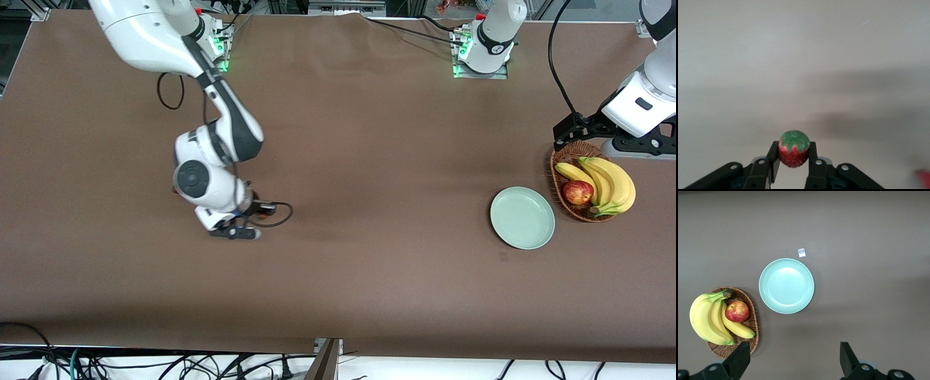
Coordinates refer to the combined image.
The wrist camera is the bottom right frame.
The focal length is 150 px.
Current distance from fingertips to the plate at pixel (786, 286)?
approximately 0.404 m
